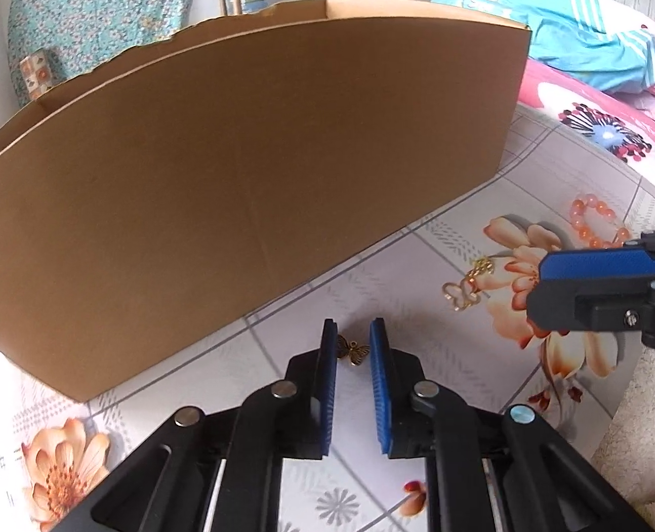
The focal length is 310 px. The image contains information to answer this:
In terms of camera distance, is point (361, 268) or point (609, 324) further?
point (361, 268)

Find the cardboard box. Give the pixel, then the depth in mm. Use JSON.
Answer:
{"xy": [247, 179], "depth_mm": 102}

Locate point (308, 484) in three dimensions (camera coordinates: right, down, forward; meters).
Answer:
(-0.009, 0.088, 0.103)

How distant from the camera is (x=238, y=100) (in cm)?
7.9

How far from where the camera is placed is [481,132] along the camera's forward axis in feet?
0.53

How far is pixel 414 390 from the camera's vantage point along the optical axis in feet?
0.25

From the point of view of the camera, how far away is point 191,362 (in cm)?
14.0

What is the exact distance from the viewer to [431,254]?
0.566ft

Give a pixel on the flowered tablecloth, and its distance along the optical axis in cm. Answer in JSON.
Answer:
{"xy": [399, 270], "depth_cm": 16.7}

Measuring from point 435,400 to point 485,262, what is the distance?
0.12 meters

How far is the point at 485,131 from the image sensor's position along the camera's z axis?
0.16 m

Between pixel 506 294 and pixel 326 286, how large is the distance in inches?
3.93

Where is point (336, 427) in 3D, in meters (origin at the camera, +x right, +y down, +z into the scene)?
(0.003, 0.068, 0.118)

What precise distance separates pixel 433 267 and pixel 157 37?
2.33 m

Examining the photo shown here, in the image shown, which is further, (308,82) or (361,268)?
(361,268)

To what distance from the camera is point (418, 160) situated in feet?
0.48

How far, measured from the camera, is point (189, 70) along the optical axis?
0.06 m

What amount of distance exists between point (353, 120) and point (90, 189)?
0.304 feet

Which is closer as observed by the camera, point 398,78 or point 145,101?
point 145,101
